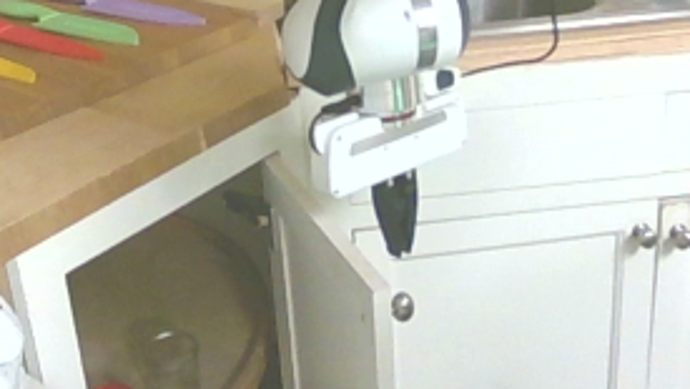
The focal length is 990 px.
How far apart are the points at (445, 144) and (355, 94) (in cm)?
13.6
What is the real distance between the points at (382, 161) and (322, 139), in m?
0.080
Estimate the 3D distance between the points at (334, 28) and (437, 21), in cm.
10.7
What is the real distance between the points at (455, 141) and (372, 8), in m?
0.267
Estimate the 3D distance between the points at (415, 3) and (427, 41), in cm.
3.7
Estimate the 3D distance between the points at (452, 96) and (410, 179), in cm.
10.2
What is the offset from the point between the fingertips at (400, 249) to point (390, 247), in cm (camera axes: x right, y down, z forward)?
-1.2, -0.3, -0.3
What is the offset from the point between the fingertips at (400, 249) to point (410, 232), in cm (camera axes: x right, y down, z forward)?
1.0, -2.1, -1.0
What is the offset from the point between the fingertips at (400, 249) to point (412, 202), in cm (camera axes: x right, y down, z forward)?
1.3, -5.5, -1.5
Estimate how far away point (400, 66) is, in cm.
92.2
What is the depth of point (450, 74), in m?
1.072
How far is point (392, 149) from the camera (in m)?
1.058
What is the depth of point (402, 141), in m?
1.065
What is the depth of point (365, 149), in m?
1.037
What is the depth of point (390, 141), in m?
1.055
